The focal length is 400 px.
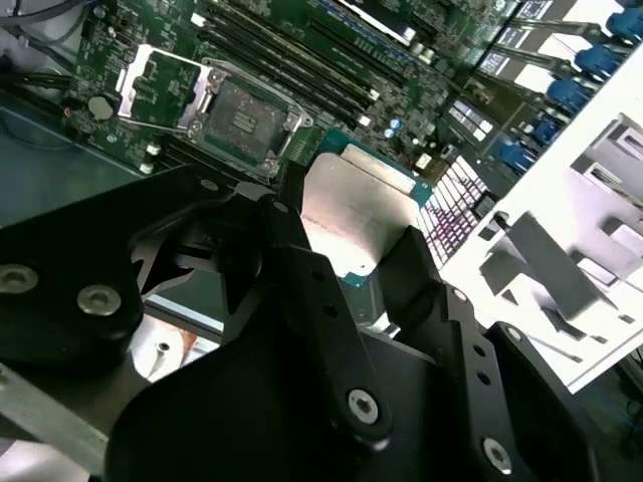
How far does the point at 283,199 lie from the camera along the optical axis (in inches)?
4.58

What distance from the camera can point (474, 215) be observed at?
0.239 meters

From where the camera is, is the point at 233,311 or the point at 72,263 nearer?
the point at 72,263

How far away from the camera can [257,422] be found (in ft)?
0.199

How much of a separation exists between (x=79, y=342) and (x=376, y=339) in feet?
0.185

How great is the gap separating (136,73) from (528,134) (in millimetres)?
269

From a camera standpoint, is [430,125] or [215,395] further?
[430,125]

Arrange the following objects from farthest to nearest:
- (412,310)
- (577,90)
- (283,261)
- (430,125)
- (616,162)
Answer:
(616,162) > (430,125) > (577,90) > (412,310) > (283,261)

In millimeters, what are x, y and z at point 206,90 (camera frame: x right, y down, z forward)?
(-95, -122, 330)

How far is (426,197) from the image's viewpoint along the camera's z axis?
0.144 metres

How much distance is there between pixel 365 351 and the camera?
7.3 cm

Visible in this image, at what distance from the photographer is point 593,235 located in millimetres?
410

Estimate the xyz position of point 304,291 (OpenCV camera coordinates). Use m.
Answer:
(-0.003, 0.011, 0.079)

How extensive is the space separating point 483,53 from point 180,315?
1.002ft

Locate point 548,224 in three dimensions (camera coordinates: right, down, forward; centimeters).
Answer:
(23.4, -1.4, 40.6)

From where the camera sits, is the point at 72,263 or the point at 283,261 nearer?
the point at 72,263

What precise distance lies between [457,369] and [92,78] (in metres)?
0.371

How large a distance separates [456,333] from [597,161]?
36.9cm

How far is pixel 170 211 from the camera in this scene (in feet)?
0.293

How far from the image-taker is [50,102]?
361mm

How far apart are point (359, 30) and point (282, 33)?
0.060 metres

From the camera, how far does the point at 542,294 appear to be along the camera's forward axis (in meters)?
0.453

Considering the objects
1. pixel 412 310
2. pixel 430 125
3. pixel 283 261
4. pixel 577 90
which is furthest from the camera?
pixel 430 125
